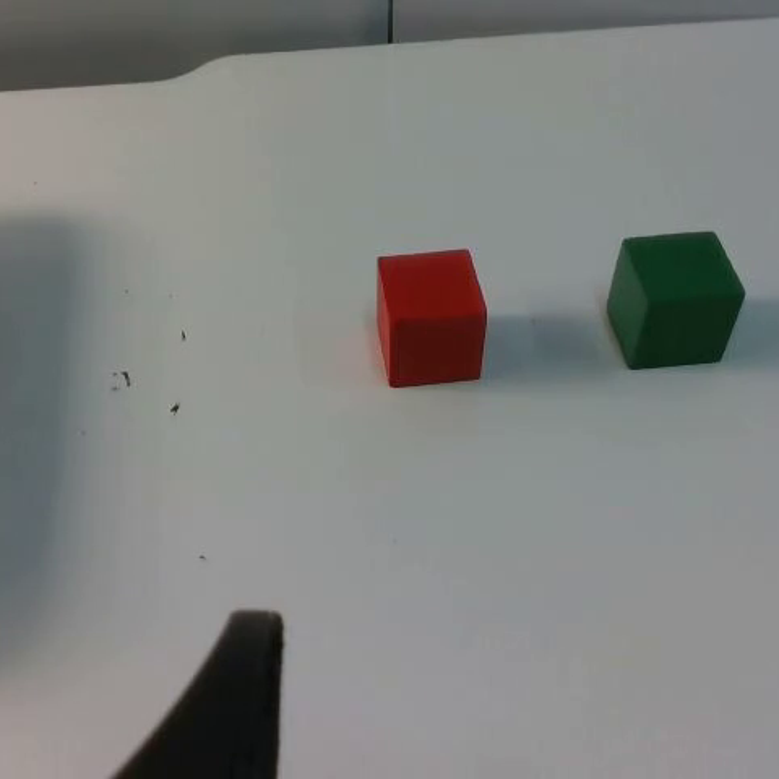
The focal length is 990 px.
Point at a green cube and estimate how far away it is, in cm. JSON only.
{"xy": [675, 301], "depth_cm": 47.2}
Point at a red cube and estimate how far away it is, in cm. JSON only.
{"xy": [430, 317], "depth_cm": 47.3}
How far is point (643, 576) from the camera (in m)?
0.430
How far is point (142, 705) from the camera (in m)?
0.404
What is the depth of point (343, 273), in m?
0.573
